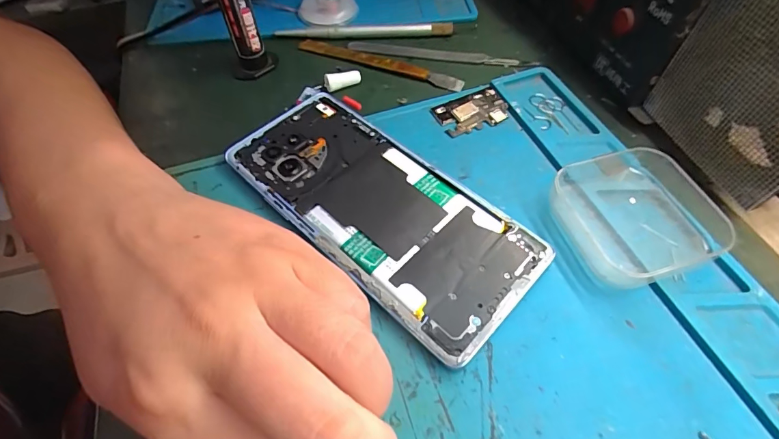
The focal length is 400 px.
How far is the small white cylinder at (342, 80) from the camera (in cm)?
25.8
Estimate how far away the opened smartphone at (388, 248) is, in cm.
20.1
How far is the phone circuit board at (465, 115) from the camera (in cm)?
24.1
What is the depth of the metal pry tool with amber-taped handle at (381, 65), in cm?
27.3
